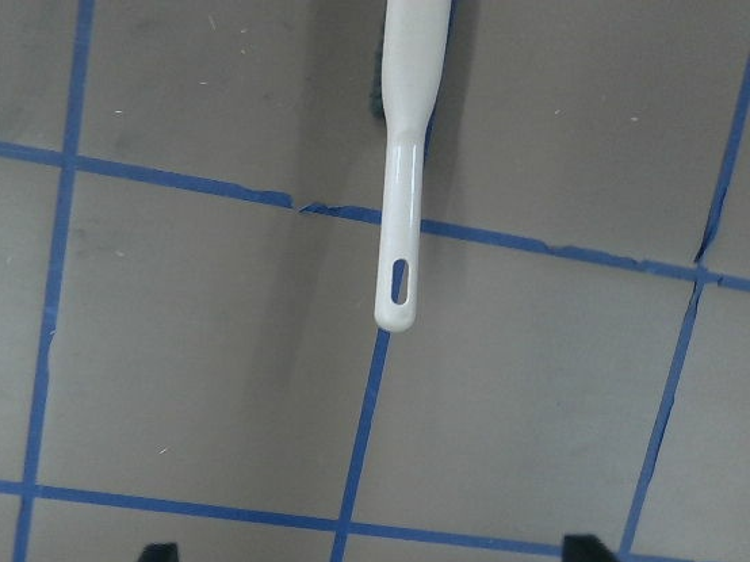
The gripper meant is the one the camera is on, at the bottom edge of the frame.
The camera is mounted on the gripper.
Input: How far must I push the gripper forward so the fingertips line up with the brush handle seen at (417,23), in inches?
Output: Approx. 9.5 inches.
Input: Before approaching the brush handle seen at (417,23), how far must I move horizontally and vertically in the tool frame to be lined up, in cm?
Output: 4.5 centimetres to the right; 21.7 centimetres up.
